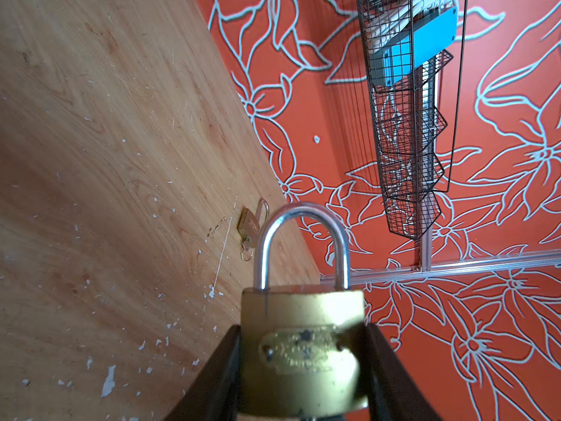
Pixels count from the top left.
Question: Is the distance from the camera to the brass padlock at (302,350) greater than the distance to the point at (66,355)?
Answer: no

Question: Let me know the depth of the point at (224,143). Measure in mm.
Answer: Maybe 435 mm.

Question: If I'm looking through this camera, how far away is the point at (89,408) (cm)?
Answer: I'd estimate 20 cm.

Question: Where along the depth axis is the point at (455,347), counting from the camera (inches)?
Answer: Maybe 27 in.

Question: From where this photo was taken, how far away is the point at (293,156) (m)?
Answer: It's roughly 0.63 m from the lens.

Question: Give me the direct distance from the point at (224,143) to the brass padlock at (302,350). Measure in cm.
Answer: roughly 40 cm

